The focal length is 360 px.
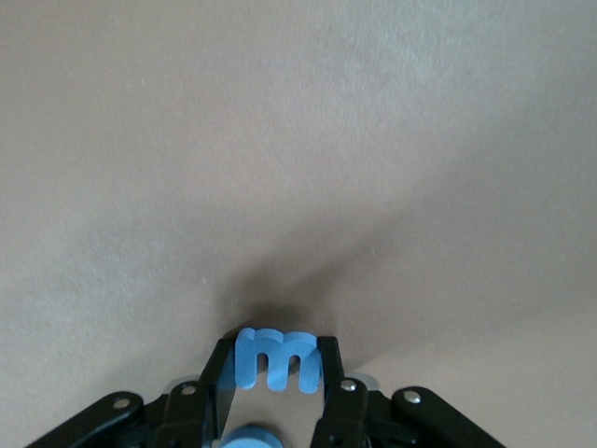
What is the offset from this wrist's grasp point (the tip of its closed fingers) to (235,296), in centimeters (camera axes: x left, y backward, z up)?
(1.7, 1.1, 3.0)

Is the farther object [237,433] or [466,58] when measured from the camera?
[237,433]

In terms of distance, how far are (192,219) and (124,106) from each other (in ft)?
0.17

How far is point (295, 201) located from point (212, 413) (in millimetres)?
82

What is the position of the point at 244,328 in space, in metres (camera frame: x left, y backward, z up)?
(0.024, -0.155, -0.044)

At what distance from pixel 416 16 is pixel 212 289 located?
0.14 meters

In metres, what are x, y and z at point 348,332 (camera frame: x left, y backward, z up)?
(-0.021, -0.156, -0.046)

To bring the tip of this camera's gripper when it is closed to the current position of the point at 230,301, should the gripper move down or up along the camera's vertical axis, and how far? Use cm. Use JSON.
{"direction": "up", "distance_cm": 2.8}

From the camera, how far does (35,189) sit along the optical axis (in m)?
0.15

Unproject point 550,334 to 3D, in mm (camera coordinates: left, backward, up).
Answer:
(-109, -155, -47)

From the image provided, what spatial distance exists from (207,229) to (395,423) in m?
0.10

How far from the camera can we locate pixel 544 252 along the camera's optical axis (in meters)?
0.15

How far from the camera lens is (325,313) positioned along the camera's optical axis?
15.4 cm

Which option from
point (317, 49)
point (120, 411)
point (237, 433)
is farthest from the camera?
point (237, 433)

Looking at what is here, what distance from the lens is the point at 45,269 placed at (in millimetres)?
152

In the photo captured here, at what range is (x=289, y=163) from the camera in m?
0.14

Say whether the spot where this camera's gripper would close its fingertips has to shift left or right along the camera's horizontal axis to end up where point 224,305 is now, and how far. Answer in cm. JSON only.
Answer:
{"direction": "left", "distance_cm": 2.2}

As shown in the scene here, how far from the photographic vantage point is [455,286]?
0.499 feet

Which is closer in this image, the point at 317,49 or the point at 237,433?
the point at 317,49

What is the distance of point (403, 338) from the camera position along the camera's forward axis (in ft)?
0.51

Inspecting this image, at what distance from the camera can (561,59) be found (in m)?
0.14

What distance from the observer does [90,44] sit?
0.451 ft

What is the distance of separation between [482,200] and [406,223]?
0.03 meters

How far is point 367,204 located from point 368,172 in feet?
0.04

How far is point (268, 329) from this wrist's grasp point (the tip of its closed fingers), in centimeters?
2.0

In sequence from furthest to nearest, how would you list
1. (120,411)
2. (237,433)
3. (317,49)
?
(237,433), (317,49), (120,411)
